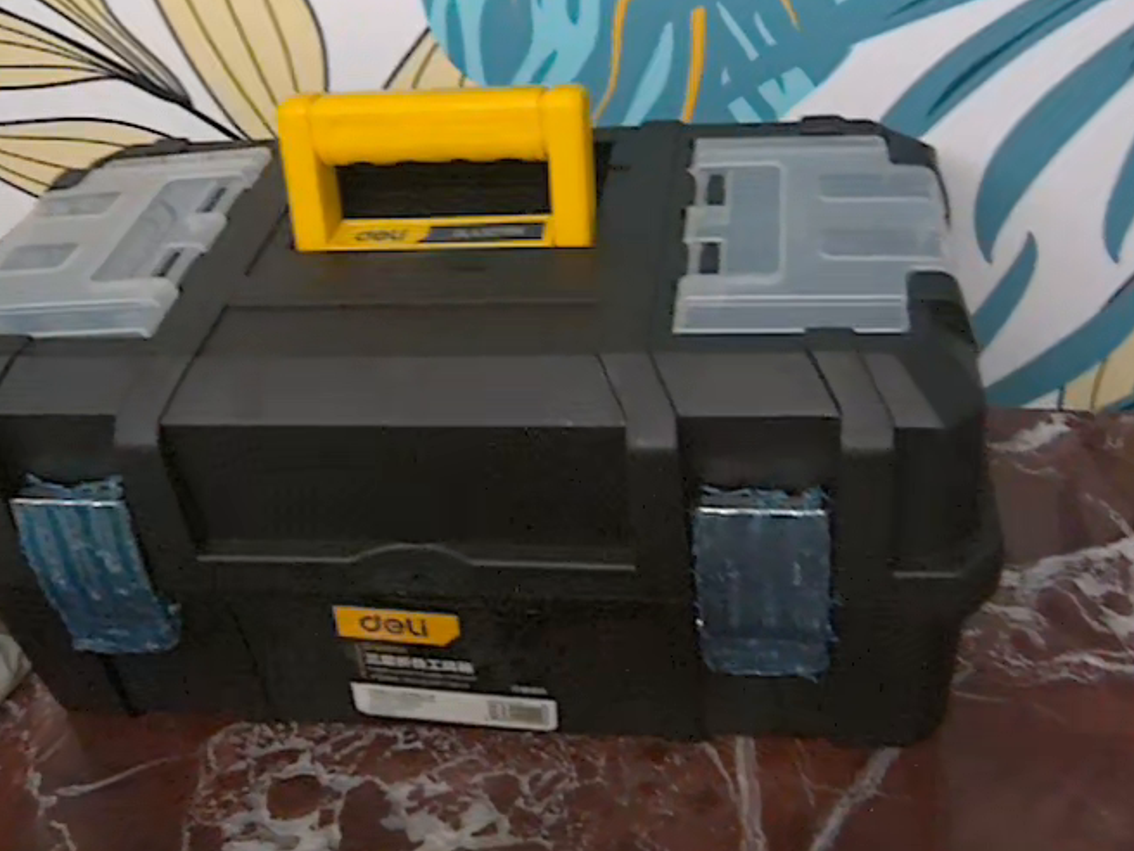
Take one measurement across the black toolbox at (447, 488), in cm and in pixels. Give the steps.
True size ≈ 24.0 cm
Endpoints: (438, 720), (464, 93)
Apparent size = √((464 - 438)² + (720 - 93)²) = 628 px
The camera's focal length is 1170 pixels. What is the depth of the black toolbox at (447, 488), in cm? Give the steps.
Distance = focal length · true size / apparent size = 1170 · 24.0 / 628 = 44.7 cm
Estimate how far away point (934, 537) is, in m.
0.399
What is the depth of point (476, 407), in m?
0.402
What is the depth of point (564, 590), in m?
0.426
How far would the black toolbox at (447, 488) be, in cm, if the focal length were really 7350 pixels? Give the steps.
Distance = focal length · true size / apparent size = 7350 · 24.0 / 628 = 280.9 cm
